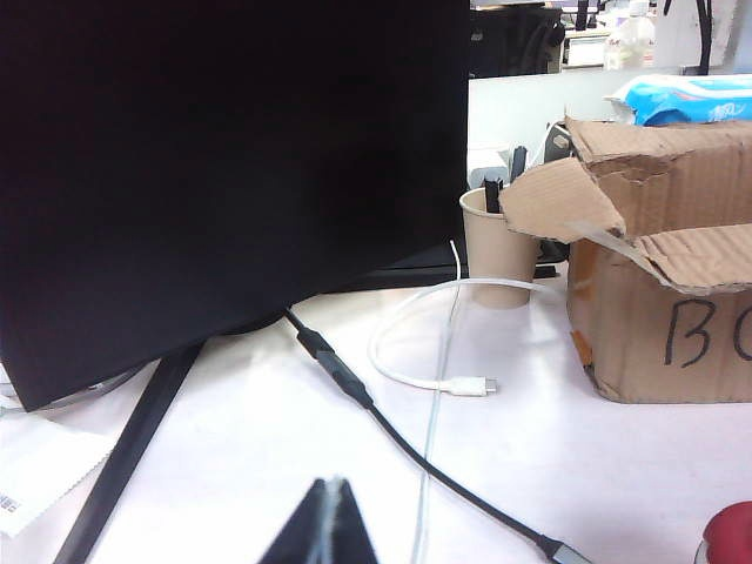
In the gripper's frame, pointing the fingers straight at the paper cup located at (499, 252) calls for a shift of 10.3 cm to the right and 11.7 cm down.
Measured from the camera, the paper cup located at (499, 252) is 45.2 cm away.
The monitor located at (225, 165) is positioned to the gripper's left.
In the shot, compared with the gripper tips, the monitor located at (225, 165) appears higher.
